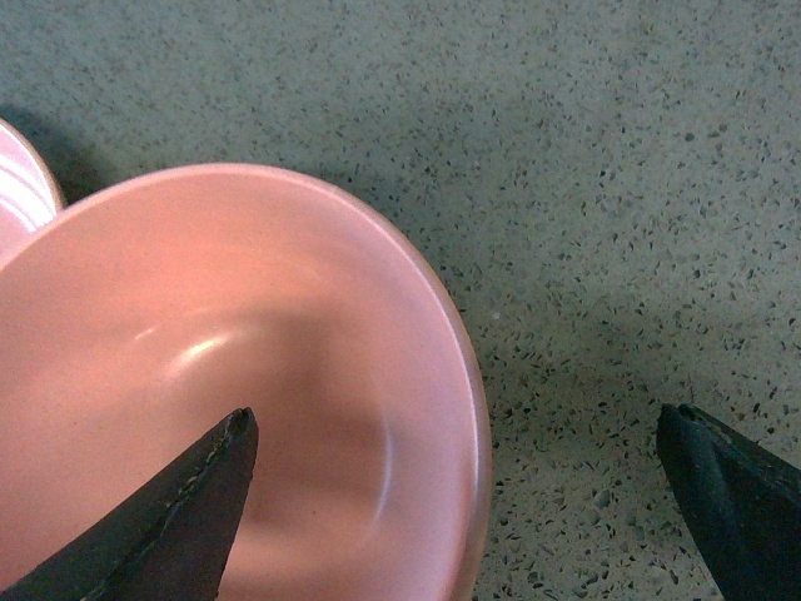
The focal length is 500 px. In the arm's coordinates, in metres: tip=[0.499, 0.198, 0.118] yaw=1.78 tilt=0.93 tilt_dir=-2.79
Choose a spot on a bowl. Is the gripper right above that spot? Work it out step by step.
Bowl: at (195, 293)
Spot straight below the gripper: (440, 418)
Error right in the picture: about -0.081 m
Error up in the picture: about 0.045 m
Picture right, in the arm's axes = (cos(yaw), sin(yaw)) = (cos(1.78), sin(1.78)) = (-0.208, 0.978)
Picture up, in the arm's axes = (-sin(yaw), cos(yaw)) = (-0.978, -0.208)
Move = error right * picture right + error up * picture up = -0.081 * (-0.208, 0.978) + 0.045 * (-0.978, -0.208) = (-0.027, -0.089) m
Goal = tip + move = (0.499, 0.198) + (-0.027, -0.089) = (0.472, 0.109) m
Length of the move = sqrt((-0.027)^2 + (-0.089)^2) = 0.093 m
Lined up (within 0.02 m)? 0.093 >= 0.02, so no
